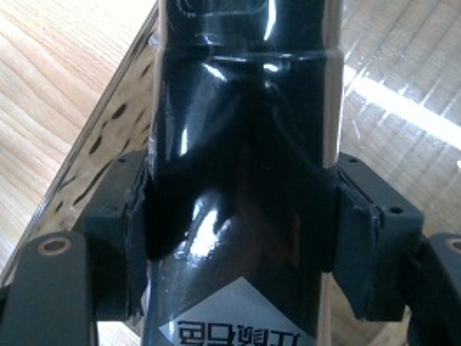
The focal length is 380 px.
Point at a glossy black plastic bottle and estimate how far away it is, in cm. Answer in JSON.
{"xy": [241, 144], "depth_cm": 7.3}
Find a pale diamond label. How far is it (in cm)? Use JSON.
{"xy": [234, 331], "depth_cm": 7.8}
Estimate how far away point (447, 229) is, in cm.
17.6
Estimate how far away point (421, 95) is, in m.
0.177
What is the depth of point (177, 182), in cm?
7.8
